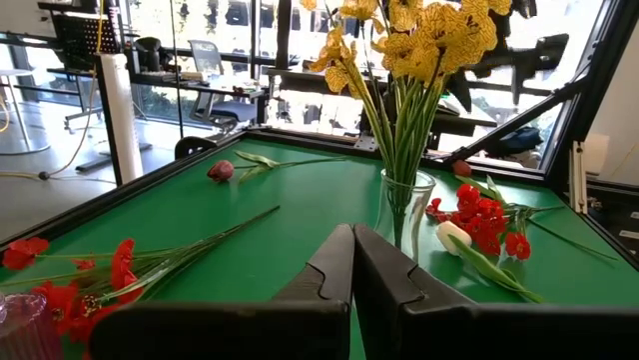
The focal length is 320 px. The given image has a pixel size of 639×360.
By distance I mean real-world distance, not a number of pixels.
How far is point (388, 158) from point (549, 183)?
2.054 feet

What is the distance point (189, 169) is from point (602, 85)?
0.812 meters

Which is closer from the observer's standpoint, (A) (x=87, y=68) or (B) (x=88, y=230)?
(B) (x=88, y=230)

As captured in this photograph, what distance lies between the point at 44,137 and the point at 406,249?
13.072 ft

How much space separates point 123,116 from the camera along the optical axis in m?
2.020

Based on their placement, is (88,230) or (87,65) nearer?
(88,230)

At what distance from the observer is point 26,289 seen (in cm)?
30.2

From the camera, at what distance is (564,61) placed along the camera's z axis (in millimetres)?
423

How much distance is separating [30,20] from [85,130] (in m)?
1.159

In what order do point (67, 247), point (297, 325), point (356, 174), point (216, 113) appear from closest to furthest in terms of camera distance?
point (297, 325) < point (67, 247) < point (356, 174) < point (216, 113)

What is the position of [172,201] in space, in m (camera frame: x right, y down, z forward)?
(-0.228, 0.027, 0.488)

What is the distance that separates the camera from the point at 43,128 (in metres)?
3.314

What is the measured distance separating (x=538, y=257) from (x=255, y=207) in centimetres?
40.9

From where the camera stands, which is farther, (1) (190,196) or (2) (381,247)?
(1) (190,196)

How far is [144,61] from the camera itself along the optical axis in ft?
7.489

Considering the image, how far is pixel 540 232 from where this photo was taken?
20.10 inches

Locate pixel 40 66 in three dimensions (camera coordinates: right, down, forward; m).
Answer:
(-3.090, -1.278, 3.507)

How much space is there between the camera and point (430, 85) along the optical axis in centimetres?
22.4

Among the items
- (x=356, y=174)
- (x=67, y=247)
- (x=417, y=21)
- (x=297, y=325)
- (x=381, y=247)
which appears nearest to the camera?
(x=297, y=325)

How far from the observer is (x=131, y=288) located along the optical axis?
271 mm

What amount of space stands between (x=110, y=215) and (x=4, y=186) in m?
2.604

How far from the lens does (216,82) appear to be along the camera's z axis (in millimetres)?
2281

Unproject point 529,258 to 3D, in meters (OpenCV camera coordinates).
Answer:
(0.282, 0.102, 0.436)
